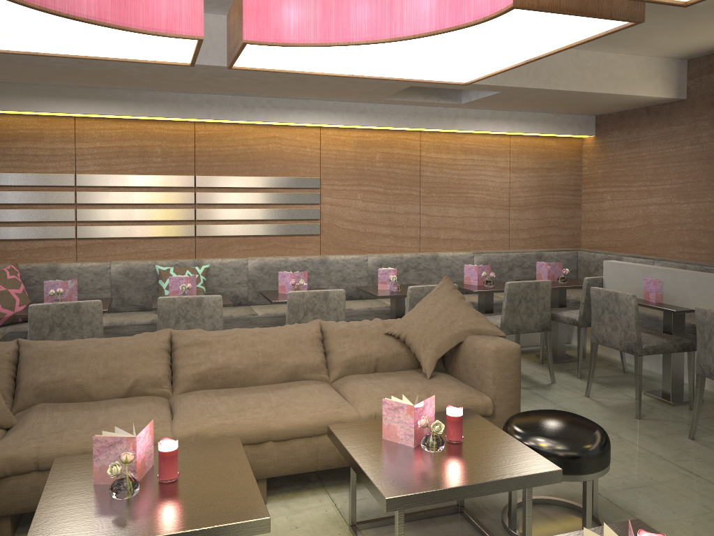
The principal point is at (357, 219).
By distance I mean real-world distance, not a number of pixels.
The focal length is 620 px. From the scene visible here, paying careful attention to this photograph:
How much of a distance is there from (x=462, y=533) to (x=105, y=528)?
1410 millimetres

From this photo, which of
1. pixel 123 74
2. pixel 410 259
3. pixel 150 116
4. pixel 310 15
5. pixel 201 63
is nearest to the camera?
pixel 310 15

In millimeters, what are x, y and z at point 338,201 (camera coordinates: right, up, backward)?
(-165, 161, -5507)

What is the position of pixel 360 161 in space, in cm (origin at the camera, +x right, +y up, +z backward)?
(3, 52, -556)

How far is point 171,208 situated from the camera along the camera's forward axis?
16.6 ft

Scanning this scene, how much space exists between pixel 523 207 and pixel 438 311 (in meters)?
3.13

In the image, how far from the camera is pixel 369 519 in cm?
258

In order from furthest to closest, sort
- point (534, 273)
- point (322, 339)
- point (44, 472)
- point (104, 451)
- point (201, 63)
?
point (534, 273), point (201, 63), point (322, 339), point (44, 472), point (104, 451)

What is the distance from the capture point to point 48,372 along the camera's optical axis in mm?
2816

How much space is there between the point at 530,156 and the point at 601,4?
4.38 meters

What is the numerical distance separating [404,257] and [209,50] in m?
2.56

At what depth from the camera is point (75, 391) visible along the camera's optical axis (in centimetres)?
282

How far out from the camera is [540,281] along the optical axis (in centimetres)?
442

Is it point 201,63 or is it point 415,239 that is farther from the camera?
point 415,239

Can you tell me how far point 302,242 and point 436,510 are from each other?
3093 mm

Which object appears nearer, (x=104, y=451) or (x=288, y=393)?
(x=104, y=451)

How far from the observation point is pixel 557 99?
16.9 ft

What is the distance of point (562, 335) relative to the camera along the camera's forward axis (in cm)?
515

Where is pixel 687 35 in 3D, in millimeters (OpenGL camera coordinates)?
(2322, 1294, -4336)

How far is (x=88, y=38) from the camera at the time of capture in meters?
2.17

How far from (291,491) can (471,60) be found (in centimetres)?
207

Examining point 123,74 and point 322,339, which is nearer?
point 322,339

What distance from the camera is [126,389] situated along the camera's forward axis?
2899 millimetres
